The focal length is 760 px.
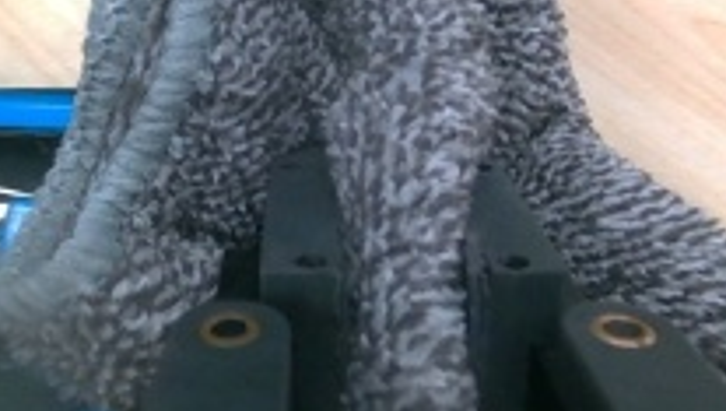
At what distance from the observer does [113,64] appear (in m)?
0.093

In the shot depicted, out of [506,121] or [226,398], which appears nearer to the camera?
[226,398]

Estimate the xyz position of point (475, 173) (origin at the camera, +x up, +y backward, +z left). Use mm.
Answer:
(4, -90, -13)

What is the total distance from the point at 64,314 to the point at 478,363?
4.5 centimetres

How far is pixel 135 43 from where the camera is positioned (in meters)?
0.092

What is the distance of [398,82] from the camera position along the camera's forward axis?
0.091 metres

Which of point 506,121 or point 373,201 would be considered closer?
point 373,201

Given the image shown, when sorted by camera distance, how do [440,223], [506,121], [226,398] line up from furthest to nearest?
[506,121], [440,223], [226,398]

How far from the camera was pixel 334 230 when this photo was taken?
3.25 inches

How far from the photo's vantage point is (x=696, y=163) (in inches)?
5.79

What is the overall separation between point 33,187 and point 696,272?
0.082 meters

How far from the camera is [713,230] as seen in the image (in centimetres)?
9.8

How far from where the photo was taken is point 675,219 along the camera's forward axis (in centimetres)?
10.0

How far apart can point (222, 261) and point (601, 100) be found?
0.092m

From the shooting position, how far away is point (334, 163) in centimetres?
9.2

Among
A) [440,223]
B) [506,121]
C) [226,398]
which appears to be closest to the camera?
[226,398]

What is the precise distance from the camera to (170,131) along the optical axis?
0.291 feet

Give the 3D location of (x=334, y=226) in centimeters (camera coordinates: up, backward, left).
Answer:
(-0.2, -8.3, 0.3)

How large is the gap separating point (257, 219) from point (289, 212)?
11 mm

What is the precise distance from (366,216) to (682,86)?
9.6 centimetres

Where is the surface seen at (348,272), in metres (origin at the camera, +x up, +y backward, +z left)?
(-0.007, -0.082, 0.002)
